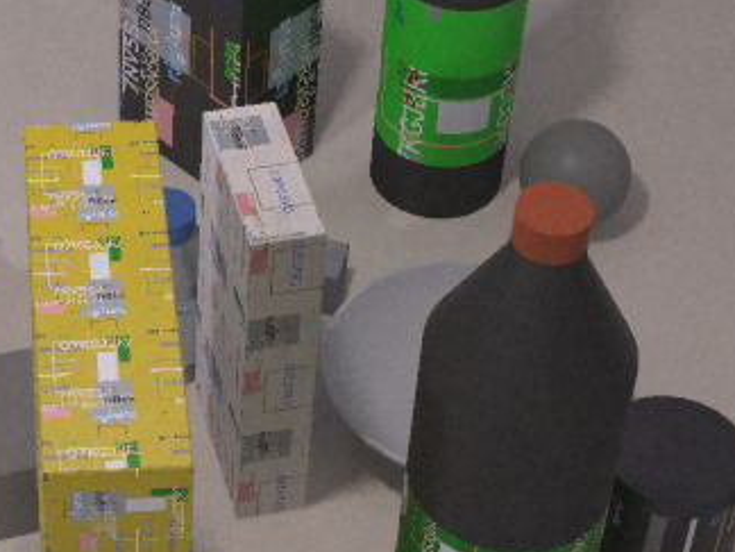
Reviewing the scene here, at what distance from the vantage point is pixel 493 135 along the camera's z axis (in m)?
1.35

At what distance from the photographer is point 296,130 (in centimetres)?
138.3

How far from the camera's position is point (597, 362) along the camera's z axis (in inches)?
37.87

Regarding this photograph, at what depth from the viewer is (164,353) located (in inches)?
35.59

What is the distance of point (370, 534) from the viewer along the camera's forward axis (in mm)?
1216

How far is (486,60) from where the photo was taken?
4.276ft

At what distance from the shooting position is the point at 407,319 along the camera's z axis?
1.30m

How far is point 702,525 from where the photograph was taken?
110.6cm
